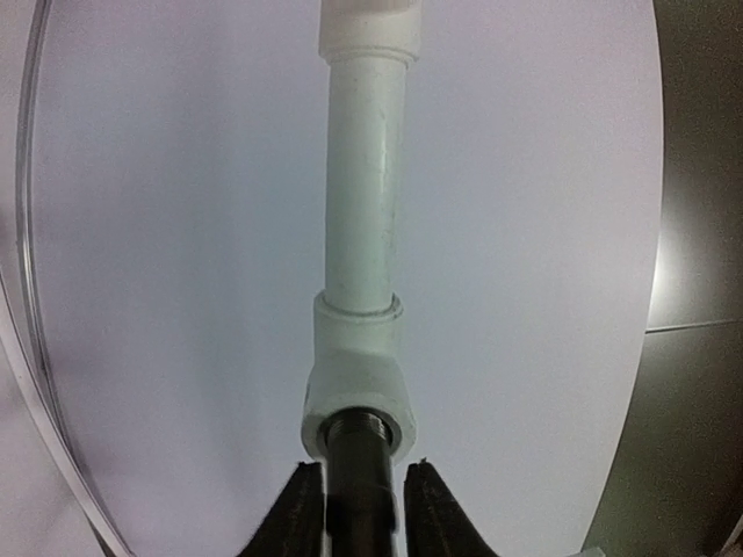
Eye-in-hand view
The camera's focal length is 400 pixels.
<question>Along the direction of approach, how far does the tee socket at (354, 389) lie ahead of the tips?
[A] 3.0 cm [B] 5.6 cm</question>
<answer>A</answer>
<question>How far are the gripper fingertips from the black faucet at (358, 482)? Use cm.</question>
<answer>0.4 cm</answer>
